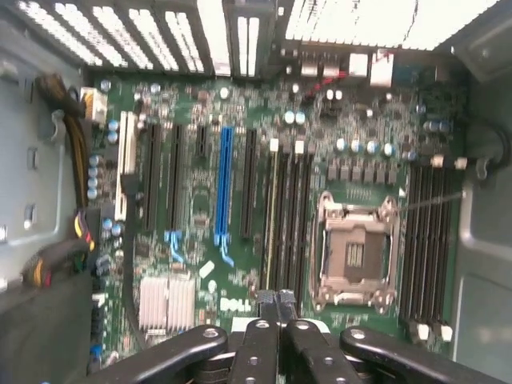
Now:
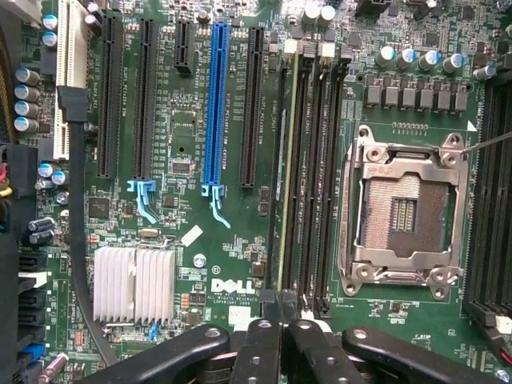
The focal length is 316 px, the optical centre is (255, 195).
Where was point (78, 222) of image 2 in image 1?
[129, 260]
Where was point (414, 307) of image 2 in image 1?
[364, 319]
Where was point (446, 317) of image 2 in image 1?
[386, 326]
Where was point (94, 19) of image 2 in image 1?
[142, 125]
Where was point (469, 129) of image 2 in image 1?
[400, 194]
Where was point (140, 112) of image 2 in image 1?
[173, 185]
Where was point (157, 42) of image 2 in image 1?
[184, 137]
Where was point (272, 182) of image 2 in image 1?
[262, 232]
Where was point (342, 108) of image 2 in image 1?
[311, 181]
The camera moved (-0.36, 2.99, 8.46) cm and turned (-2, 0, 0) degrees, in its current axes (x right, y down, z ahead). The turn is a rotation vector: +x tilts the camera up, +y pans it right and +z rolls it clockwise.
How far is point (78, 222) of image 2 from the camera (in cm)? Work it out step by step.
Match in image 1: (129, 260)
Lens distortion: small
Corrected for the turn = (129, 260) rotated by (2, 0, 0) degrees = (130, 249)
Shift in x = 130 − 78 = 52 px
Pixels from centre = 130 − 255 = -125 px
Depth = (focal length × move right − pixels from centre × move ahead) ÷ shift = (316 × (-0.36) − (-125) × 8.46) ÷ 52 = (-113.76 − (-1057.5)) ÷ 52 = 943.74 ÷ 52 = 18.1 cm
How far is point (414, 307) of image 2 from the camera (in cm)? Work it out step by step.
Match in image 1: (364, 319)
Lens distortion: small
Corrected for the turn = (364, 319) rotated by (2, 0, 0) degrees = (363, 306)
Shift in x = 363 − 414 = -51 px
Pixels from centre = 363 − 255 = 108 px
Depth = (focal length × move right − pixels from centre × move ahead) ÷ shift = (316 × (-0.36) − 108 × 8.46) ÷ (-51) = (-113.76 − 913.68) ÷ (-51) = -1027.44 ÷ (-51) = 20.1 cm
